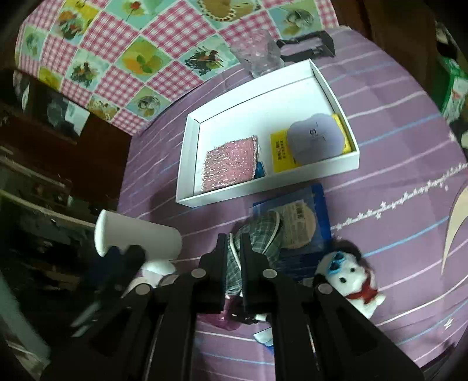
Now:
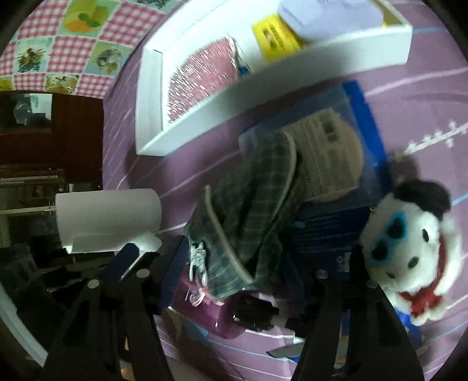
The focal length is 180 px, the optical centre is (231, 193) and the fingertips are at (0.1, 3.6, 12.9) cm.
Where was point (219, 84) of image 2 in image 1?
[243, 173]
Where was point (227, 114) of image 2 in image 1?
[245, 193]
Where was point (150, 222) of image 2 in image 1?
[170, 253]
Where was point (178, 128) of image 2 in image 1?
[212, 195]
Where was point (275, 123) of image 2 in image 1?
[271, 204]
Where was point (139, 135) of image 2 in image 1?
[179, 189]
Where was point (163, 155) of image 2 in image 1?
[192, 207]
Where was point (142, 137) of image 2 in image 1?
[181, 191]
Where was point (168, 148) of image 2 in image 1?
[198, 204]
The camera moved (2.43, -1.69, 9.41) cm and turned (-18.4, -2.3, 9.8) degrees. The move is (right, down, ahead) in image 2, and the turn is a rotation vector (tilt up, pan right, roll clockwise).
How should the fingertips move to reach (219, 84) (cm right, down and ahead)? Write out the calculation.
Match in image 1: (243, 173)
Lens distortion: too large to triangulate
Depth by eye ~ 13.2 cm
Right of the camera ~ -1.1 cm
Down from the camera ~ -9.1 cm
From the fingertips = (right, down, depth) - fingertips = (-1.1, -9.1, 13.2) - (0.1, 3.6, 12.9) = (-1.2, -12.7, 0.3) cm
Between the fingers? no
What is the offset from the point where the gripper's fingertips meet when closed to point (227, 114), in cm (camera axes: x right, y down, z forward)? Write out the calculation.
Match in image 1: (245, 193)
Lens distortion: small
With the camera's turn undone = (245, 193) rotated by (18.4, 2.3, -9.8) degrees = (248, 130)
Shift in x = 248 - 227 = 21 px
Pixels from centre = 248 - 231 = 17 px
Depth = (focal length * move right - pixels from centre * move ahead) / shift = (180 * 2.43 - 17 * 9.41) / 21 = (437.4 - 159.97) / 21 = 277.43 / 21 = 13.2 cm
Right of the camera ~ -0.3 cm
Down from the camera ~ -6.2 cm
From the fingertips = (right, down, depth) - fingertips = (-0.3, -6.2, 13.2) - (0.1, 3.6, 12.9) = (-0.4, -9.8, 0.3) cm
Between the fingers? no
